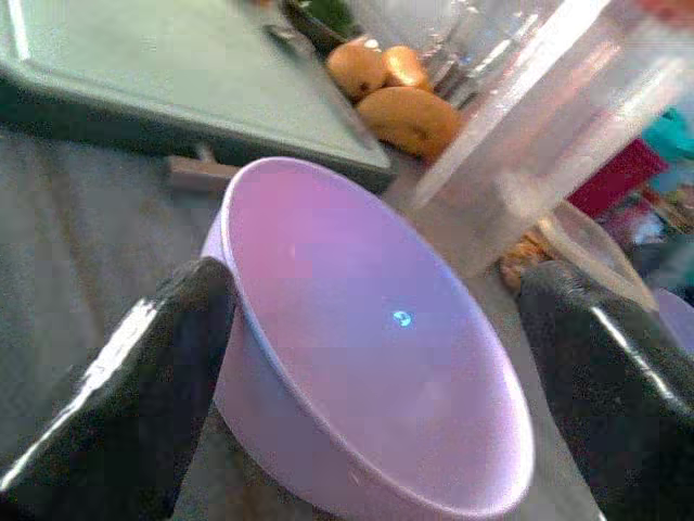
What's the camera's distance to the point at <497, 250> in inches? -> 12.2 inches
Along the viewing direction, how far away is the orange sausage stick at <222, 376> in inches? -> No orange sausage stick in this image
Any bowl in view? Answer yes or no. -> Yes
